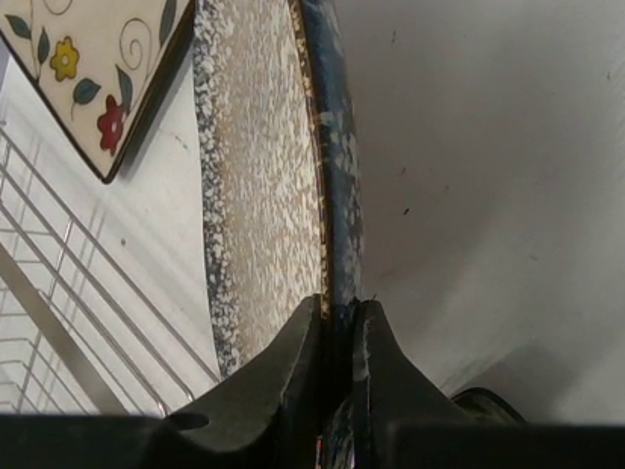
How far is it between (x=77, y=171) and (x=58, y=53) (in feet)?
0.31

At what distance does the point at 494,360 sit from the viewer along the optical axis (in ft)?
0.98

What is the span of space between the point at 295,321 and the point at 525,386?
0.20 meters

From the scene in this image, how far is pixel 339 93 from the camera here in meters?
0.12

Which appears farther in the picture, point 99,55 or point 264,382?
point 99,55

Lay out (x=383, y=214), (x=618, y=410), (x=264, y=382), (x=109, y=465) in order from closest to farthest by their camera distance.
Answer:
(x=109, y=465) → (x=264, y=382) → (x=618, y=410) → (x=383, y=214)

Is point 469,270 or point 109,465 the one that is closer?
point 109,465

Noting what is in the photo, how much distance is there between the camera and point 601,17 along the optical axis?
24.4cm

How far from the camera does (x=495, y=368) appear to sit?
0.30 meters

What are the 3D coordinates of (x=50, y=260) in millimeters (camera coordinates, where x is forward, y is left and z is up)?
(571, 241, -25)

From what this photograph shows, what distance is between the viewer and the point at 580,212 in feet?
0.85

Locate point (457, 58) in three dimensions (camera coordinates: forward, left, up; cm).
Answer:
(28.8, -7.2, 8.7)

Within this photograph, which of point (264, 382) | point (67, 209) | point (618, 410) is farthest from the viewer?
point (67, 209)

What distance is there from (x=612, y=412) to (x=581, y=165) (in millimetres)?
116

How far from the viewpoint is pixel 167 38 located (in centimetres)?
40.1

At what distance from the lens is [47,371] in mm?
605

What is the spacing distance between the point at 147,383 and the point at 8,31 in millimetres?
319

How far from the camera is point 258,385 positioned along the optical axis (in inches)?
3.55

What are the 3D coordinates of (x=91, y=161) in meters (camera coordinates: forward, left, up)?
(0.473, 0.169, 0.056)

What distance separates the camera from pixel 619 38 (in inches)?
9.47

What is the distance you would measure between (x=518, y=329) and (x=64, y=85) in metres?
0.40

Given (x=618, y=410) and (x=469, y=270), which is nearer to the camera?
(x=618, y=410)

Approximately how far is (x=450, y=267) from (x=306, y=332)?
20.2 centimetres
